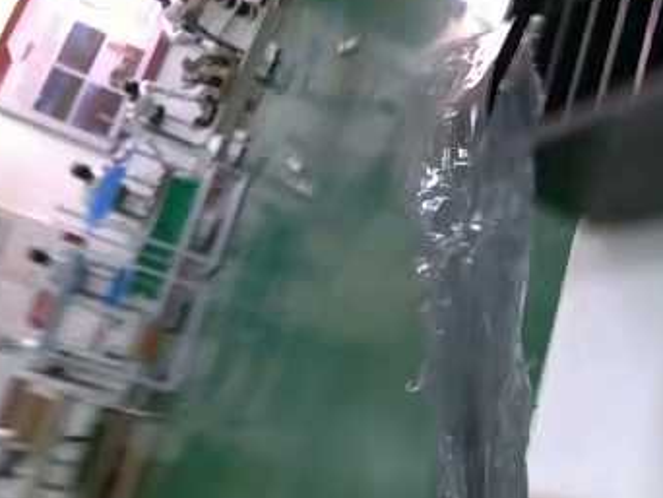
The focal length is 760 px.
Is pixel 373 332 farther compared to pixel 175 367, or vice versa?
pixel 175 367

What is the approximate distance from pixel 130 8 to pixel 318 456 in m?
5.205

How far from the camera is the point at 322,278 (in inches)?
159.73

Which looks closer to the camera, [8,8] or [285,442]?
[285,442]

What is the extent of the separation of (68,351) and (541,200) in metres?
5.987

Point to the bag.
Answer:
(473, 289)

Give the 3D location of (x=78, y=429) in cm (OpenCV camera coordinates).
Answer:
(-190.0, 137.2, 606.8)

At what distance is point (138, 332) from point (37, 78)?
244.9cm

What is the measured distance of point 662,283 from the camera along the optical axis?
0.564 metres

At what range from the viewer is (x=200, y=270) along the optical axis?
251.38 inches

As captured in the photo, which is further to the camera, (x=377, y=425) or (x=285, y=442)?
(x=285, y=442)

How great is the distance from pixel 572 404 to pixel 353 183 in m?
3.593

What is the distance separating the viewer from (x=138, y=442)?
20.077 ft

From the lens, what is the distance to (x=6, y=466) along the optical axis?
6096 millimetres

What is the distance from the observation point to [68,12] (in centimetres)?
700.7

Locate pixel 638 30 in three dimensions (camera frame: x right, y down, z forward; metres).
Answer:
(0.220, -0.157, 0.520)

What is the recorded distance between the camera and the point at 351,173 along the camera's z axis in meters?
4.237

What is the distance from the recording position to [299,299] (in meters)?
4.306
